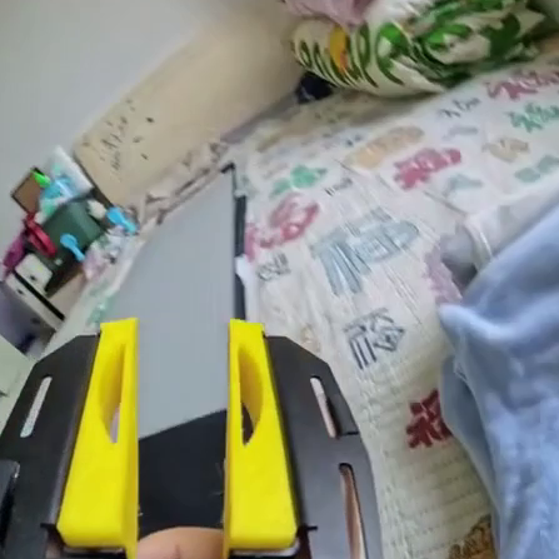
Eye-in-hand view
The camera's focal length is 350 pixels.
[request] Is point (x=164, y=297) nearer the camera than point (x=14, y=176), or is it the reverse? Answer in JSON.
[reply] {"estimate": "point (x=164, y=297)"}
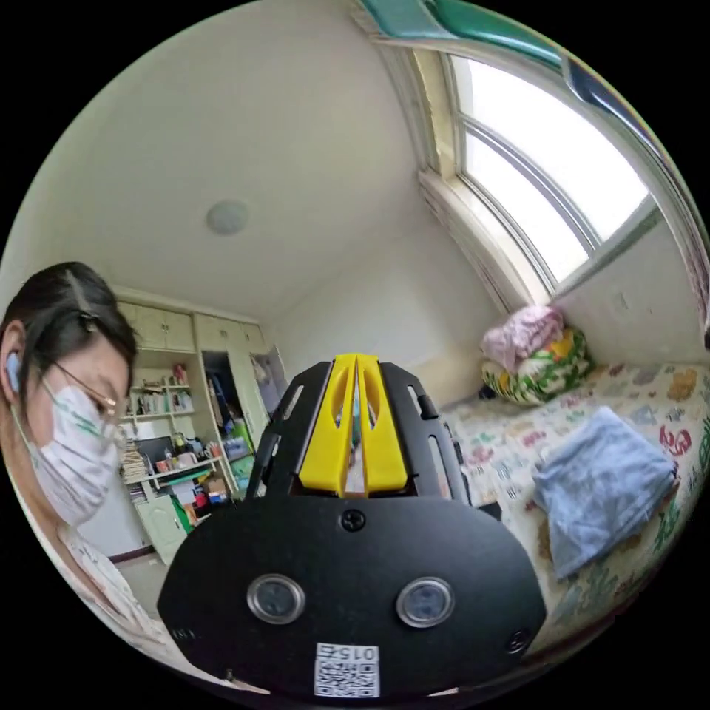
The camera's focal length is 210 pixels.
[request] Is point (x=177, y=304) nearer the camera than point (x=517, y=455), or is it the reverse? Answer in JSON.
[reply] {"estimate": "point (x=517, y=455)"}
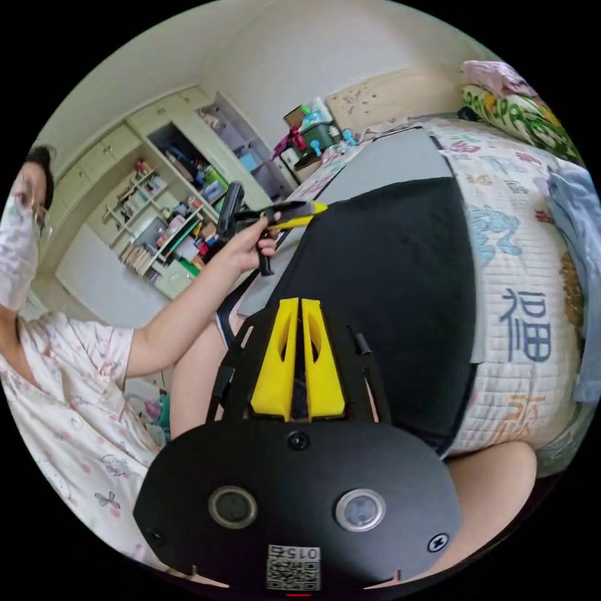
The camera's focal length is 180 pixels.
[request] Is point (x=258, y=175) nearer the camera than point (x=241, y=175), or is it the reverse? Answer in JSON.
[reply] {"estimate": "point (x=241, y=175)"}
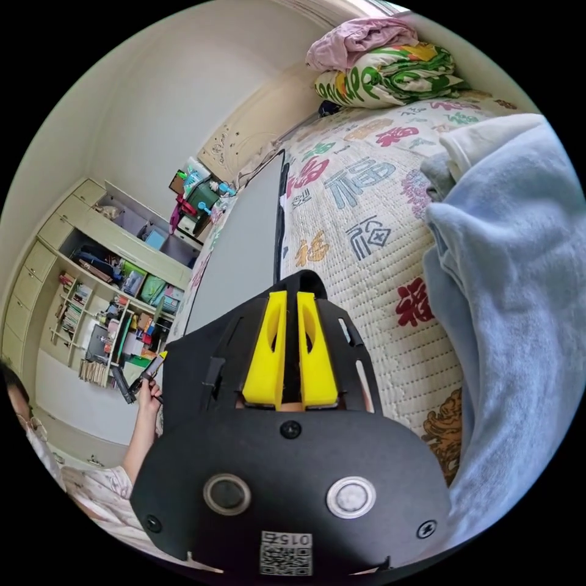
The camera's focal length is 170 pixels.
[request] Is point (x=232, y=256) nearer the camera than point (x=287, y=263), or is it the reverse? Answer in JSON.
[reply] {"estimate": "point (x=287, y=263)"}
